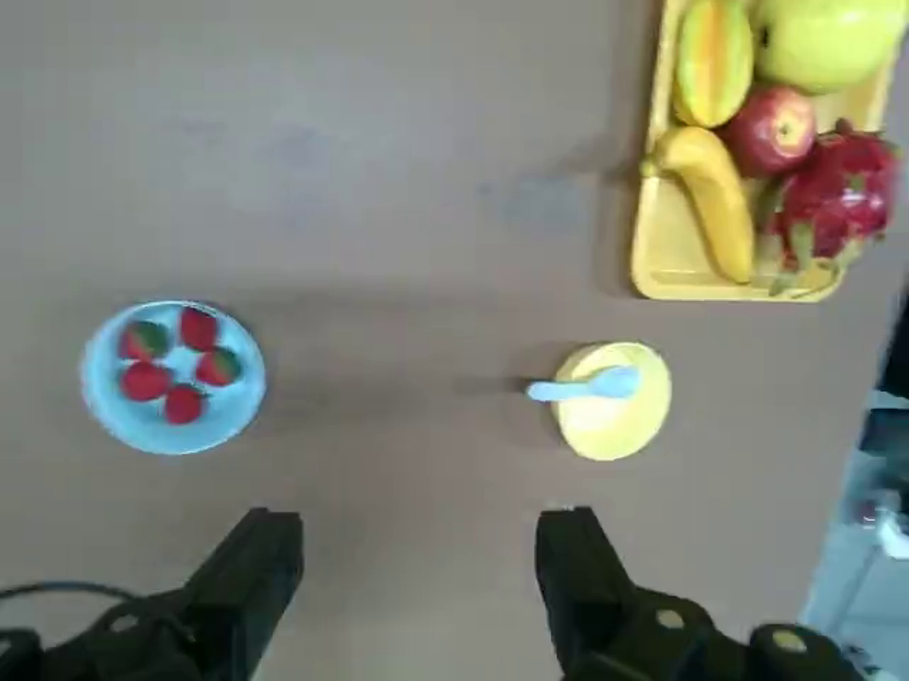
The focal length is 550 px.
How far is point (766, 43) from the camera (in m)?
0.479
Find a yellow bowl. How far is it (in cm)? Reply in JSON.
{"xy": [604, 429], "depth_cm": 56.1}
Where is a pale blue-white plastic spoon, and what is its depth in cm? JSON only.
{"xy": [617, 382], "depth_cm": 55.0}
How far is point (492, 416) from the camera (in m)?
0.543
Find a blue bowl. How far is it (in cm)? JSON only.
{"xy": [137, 424], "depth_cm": 41.6}
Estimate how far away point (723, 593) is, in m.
0.703
